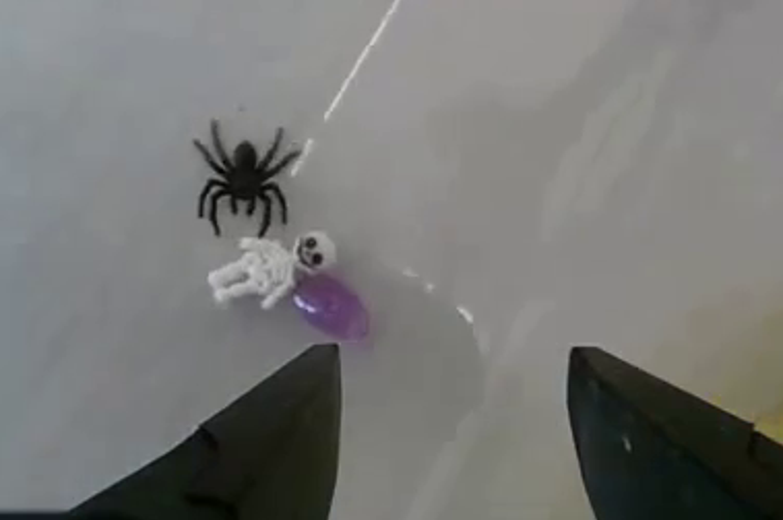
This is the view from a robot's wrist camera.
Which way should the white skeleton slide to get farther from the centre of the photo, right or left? Left.
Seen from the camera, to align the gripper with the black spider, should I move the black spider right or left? Right.
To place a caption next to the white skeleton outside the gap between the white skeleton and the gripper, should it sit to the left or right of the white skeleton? Left.
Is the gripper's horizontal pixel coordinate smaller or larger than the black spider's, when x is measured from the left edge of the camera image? Larger.
